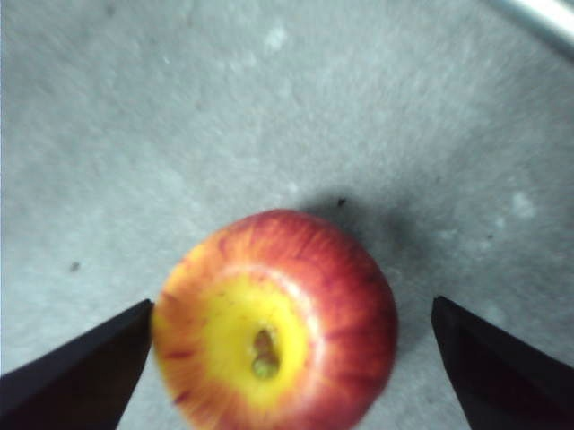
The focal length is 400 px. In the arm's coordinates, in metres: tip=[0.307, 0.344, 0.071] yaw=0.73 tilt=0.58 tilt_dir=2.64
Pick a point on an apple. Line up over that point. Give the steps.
Apple: pixel (276, 333)
Going straight down, the gripper lands at: (297, 310)
Offset right in the image ≈ -0.002 m
Offset up in the image ≈ -0.005 m
Image right, in the arm's axes = (cos(yaw), sin(yaw)) = (cos(0.73), sin(0.73)) = (0.745, 0.667)
Image up, in the arm's axes = (-sin(yaw), cos(yaw)) = (-0.667, 0.745)
Move = offset right × image right + offset up × image up = -0.002 × (0.745, 0.667) + (-0.005) × (-0.667, 0.745) = (0.002, -0.005) m
Goal = tip + move = (0.307, 0.344) + (0.002, -0.005) = (0.309, 0.339) m
Distance to move = √(0.002² + (-0.005)²) = 0.005 m
Already lined up (within 0.02 m)? 0.005 < 0.02, so yes
